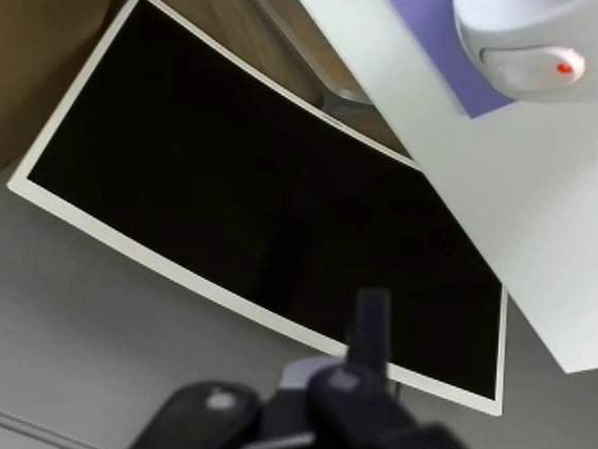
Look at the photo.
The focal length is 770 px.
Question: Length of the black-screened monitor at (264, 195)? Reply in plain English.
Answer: Physically, the black-screened monitor at (264, 195) is about 736 mm in length.

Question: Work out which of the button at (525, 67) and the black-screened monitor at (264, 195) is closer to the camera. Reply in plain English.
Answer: Measured from the camera, the closer of the button at (525, 67) and the black-screened monitor at (264, 195) is the button.

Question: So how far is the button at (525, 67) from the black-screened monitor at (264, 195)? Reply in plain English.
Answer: The distance separating the button at (525, 67) and the black-screened monitor at (264, 195) is roughly 904 mm.

